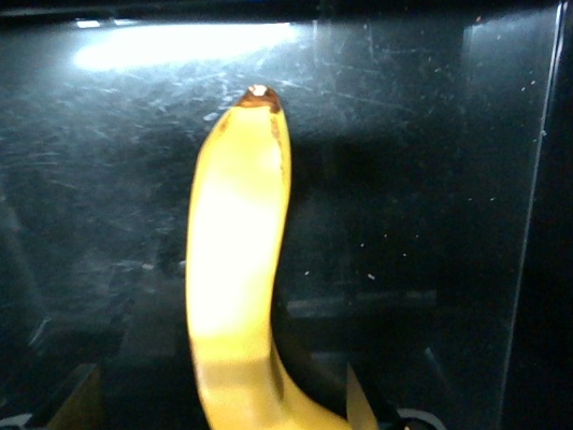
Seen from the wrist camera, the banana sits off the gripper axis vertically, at 2.1 centimeters down.
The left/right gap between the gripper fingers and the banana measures 1.5 centimeters to the right.
